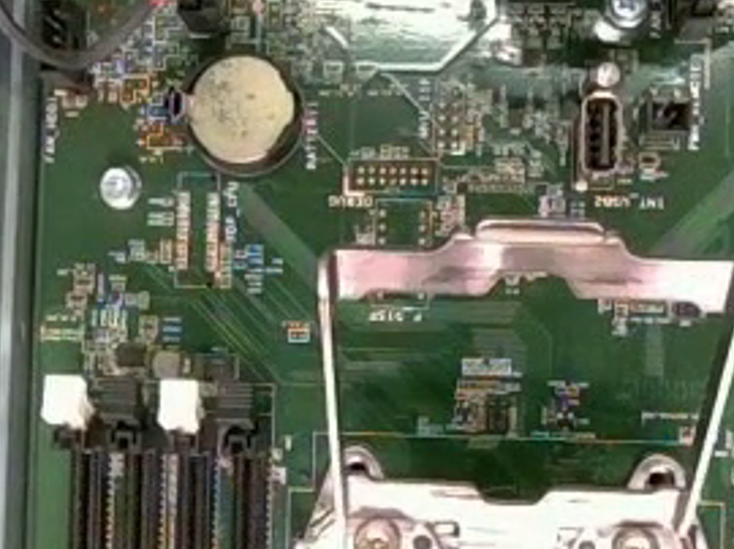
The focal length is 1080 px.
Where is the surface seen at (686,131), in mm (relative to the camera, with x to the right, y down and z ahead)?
(58, -26, 196)

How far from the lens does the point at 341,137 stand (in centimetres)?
20.4

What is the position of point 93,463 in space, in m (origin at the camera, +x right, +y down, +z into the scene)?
(-0.050, 0.035, 0.199)

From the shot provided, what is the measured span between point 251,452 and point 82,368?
38 millimetres

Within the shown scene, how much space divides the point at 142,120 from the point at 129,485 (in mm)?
69

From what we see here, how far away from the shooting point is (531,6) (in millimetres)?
203

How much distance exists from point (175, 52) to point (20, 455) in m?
0.082

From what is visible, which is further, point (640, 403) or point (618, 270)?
point (640, 403)

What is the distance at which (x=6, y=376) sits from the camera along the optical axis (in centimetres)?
20.0

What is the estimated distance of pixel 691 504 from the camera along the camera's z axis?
0.615ft

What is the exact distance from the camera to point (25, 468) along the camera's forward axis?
0.204m

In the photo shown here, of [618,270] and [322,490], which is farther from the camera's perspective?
[322,490]

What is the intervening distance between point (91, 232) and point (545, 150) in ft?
0.286

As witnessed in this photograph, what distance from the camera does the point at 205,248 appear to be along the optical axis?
0.205 metres

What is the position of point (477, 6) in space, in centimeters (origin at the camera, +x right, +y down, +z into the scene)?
(2.1, -5.0, 20.4)

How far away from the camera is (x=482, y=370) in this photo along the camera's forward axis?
0.198 metres

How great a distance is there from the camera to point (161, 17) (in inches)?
8.26

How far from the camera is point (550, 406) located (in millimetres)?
196

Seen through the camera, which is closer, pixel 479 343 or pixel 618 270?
pixel 618 270

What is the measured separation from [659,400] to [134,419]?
94 mm
